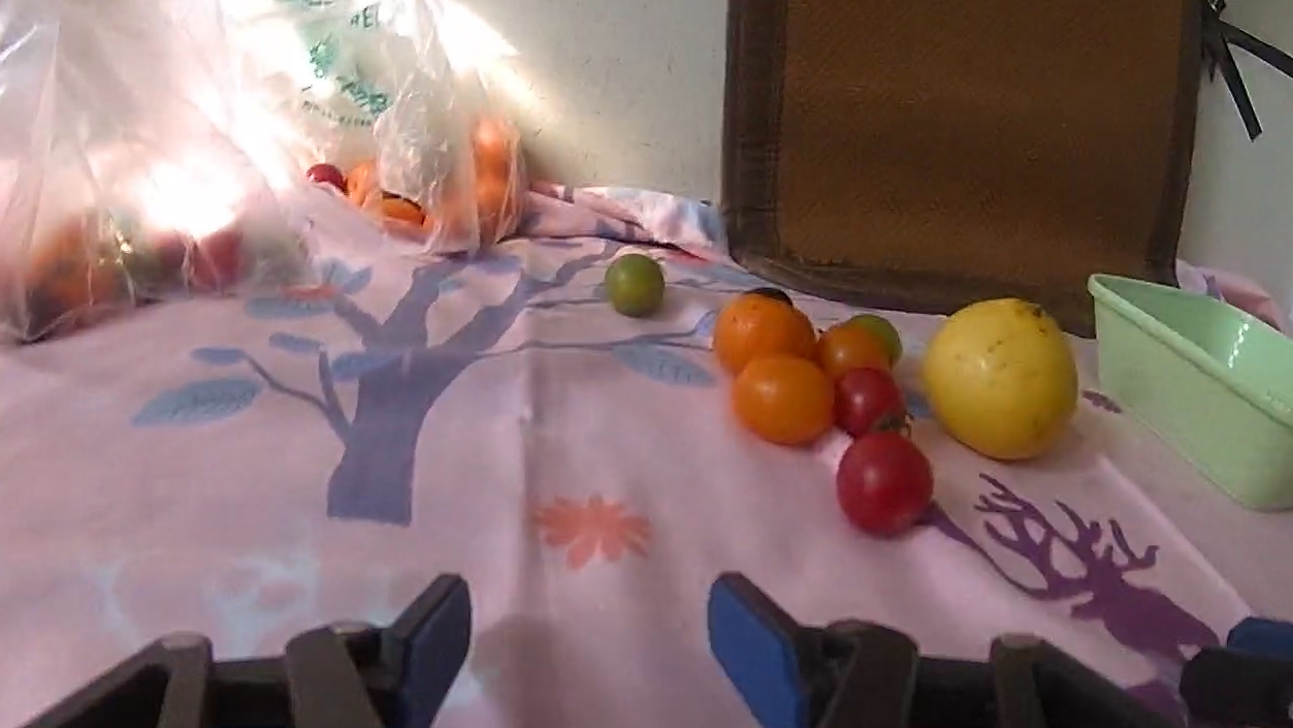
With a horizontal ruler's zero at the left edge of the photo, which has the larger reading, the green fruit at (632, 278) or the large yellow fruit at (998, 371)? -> the large yellow fruit
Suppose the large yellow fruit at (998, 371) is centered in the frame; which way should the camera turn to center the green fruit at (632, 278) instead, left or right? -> left
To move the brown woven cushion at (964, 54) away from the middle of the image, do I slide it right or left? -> right
